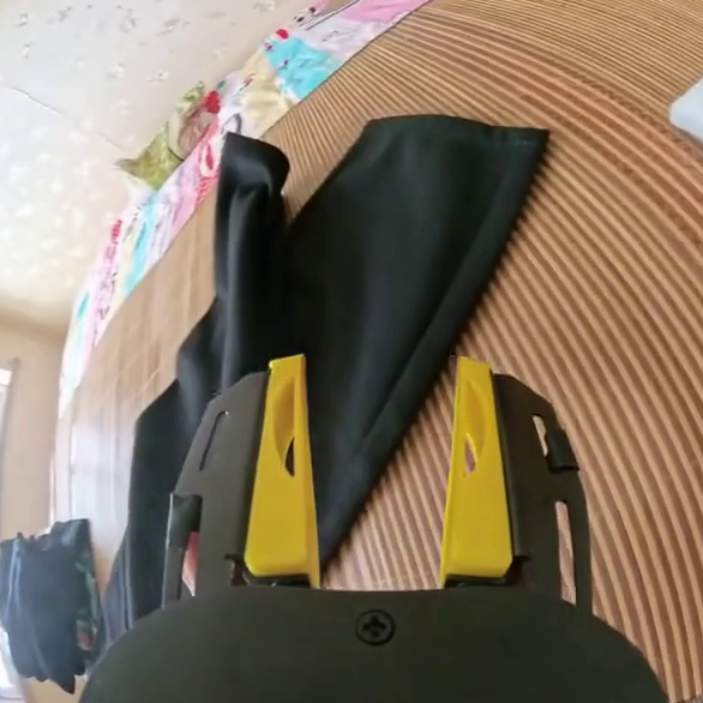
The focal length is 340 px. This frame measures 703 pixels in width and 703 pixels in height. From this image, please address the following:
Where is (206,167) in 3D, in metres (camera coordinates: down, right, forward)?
(-0.469, -0.373, 0.750)

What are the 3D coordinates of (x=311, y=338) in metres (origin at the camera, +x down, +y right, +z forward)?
(-0.011, -0.035, 0.293)

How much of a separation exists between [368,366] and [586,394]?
14.6 cm

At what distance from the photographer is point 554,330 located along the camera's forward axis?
173 millimetres

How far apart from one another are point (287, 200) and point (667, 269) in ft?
1.336

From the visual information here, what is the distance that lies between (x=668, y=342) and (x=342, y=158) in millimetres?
363

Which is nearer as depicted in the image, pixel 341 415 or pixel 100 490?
pixel 341 415

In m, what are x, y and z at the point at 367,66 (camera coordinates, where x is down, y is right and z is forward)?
(-0.446, 0.017, 0.420)

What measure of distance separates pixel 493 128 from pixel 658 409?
0.815ft

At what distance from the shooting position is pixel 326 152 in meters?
0.395

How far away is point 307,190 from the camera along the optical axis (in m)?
0.389

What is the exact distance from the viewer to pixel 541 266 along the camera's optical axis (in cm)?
18.9

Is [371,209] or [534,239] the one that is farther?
[371,209]

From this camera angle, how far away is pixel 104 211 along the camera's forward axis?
4.239 ft

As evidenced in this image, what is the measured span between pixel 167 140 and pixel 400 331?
122.9 cm

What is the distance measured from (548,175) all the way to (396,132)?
17.7 cm

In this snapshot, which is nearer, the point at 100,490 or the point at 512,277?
the point at 512,277

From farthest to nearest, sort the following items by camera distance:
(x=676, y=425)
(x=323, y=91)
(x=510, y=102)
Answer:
(x=323, y=91), (x=510, y=102), (x=676, y=425)

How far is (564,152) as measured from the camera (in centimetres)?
19.3

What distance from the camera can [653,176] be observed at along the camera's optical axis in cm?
14.7

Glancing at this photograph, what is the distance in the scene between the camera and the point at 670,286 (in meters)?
0.132

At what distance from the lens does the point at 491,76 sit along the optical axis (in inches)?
10.16

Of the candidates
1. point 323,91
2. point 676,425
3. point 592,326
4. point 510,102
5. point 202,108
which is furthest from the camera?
point 202,108
